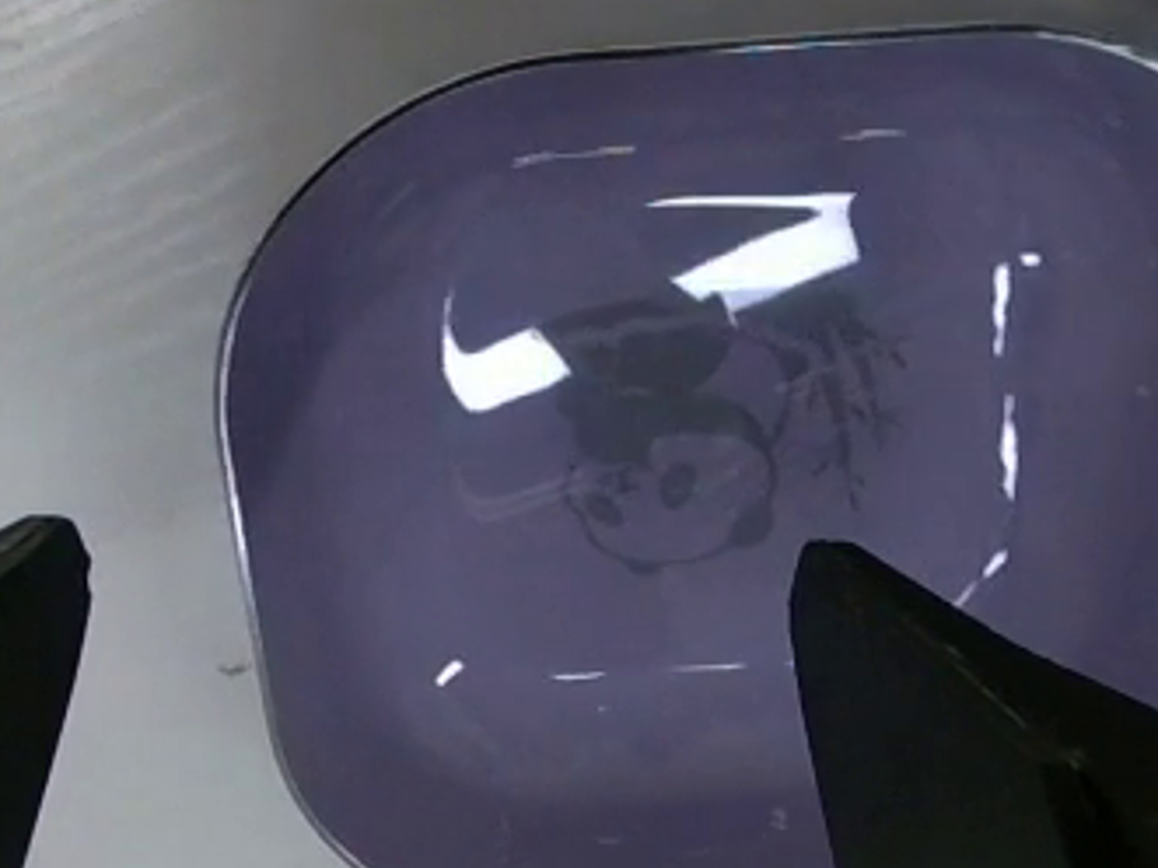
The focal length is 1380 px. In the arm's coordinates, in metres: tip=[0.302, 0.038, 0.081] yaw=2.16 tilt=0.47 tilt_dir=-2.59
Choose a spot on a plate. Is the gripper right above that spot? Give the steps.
Plate: at (613, 327)
Spot straight below the gripper: (439, 342)
Offset right in the image: about 0.027 m
Offset up in the image: about 0.001 m
Image right, in the arm's axes = (cos(yaw), sin(yaw)) = (cos(2.16), sin(2.16)) = (-0.556, 0.831)
Image up, in the arm's axes = (-sin(yaw), cos(yaw)) = (-0.831, -0.556)
Move = offset right * image right + offset up * image up = 0.027 * (-0.556, 0.831) + 0.001 * (-0.831, -0.556) = (-0.016, 0.022) m
New position = tip + move = (0.302, 0.038) + (-0.016, 0.022) = (0.286, 0.060) m
Length of the move = sqrt((-0.016)^2 + 0.022^2) = 0.027 m
Lined up (within 0.02 m)? 0.027 >= 0.02, so no
